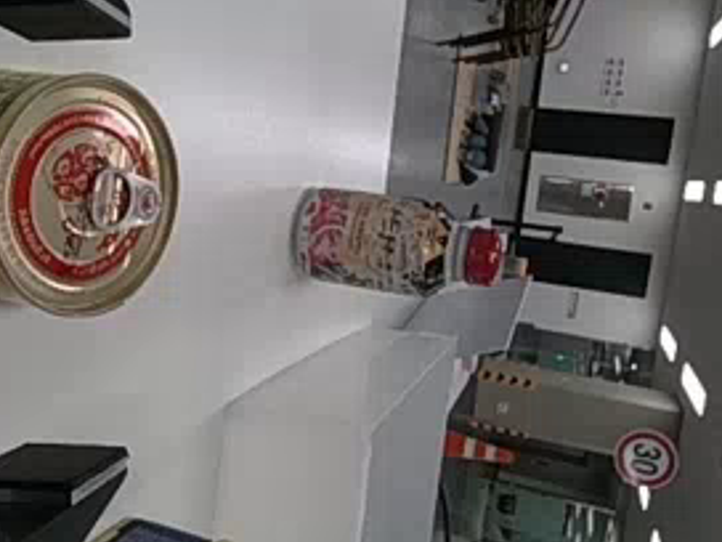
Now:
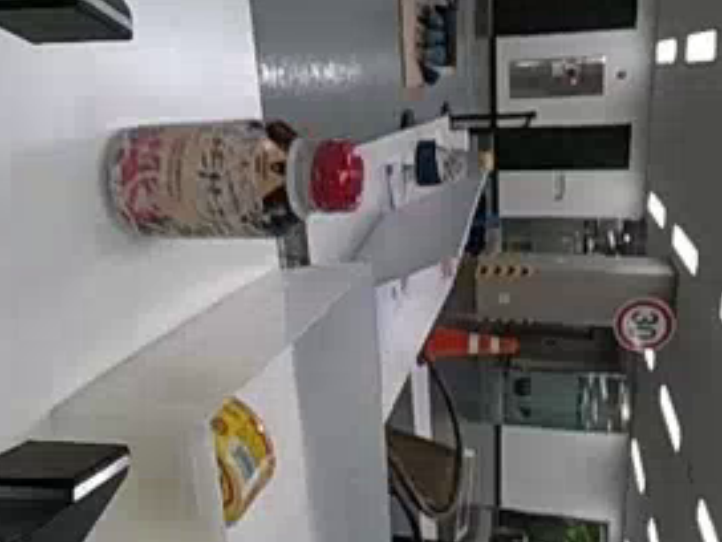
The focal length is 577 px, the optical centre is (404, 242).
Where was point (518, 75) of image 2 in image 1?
[548, 190]
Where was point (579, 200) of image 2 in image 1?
[591, 321]
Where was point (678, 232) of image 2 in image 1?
[688, 369]
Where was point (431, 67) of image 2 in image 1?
[469, 169]
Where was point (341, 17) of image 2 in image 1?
[397, 110]
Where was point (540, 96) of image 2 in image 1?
[566, 213]
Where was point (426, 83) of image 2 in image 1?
[462, 183]
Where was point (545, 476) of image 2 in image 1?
out of view
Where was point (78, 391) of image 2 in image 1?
[242, 395]
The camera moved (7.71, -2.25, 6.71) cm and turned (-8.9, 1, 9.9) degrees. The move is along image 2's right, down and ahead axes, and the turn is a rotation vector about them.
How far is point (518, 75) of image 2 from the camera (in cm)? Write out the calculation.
In image 1: (548, 190)
Lens distortion: small
Corrected for the turn = (548, 190) rotated by (8.9, -1, -9.9) degrees = (522, 74)
Parallax in x = 522 − 518 = 4 px, too small to triangulate
Depth ≈ 981.8 cm
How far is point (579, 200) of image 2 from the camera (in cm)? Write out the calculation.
In image 1: (591, 321)
Lens distortion: small
Corrected for the turn = (591, 321) rotated by (8.9, -1, -9.9) degrees = (582, 199)
Parallax in x = 582 − 579 = 3 px, too small to triangulate
Depth ≈ 1000.5 cm
